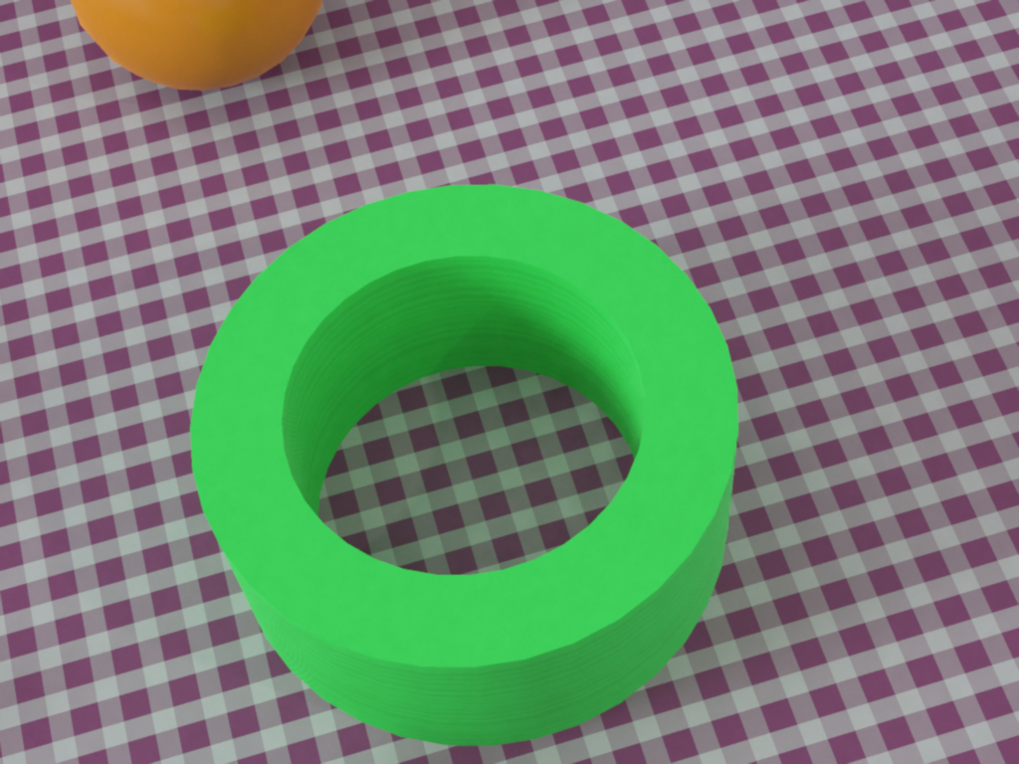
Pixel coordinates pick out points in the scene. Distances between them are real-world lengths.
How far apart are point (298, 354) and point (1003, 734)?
171 millimetres

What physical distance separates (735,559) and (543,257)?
82 mm

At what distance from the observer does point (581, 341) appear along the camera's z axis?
399mm

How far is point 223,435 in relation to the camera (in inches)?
14.46

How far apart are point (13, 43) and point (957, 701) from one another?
306mm

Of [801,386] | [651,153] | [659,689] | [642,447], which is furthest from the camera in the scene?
[651,153]

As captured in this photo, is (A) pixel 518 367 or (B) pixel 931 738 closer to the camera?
(B) pixel 931 738

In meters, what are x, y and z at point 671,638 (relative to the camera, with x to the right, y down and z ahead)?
(0.035, 0.055, 0.376)

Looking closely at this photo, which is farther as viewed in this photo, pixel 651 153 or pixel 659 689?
pixel 651 153

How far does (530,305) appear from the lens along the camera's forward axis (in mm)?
399

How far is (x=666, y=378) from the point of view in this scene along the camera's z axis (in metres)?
0.367

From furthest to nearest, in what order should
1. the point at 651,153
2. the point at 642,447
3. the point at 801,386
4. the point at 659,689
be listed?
the point at 651,153 > the point at 801,386 > the point at 659,689 > the point at 642,447

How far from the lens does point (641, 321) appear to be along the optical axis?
1.228ft

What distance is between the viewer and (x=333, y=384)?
0.400 metres

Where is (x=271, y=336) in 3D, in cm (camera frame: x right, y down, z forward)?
(-5.1, -1.0, 37.8)

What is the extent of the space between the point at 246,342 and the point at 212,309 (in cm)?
6.5

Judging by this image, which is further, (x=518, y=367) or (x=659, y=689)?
(x=518, y=367)

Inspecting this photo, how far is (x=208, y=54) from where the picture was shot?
44.0 centimetres

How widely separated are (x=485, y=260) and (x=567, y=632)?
0.295 ft

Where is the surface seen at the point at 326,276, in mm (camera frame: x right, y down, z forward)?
(-40, -23, 385)

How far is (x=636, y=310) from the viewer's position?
1.233 ft

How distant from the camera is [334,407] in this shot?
0.406m

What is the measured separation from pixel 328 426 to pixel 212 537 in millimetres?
38
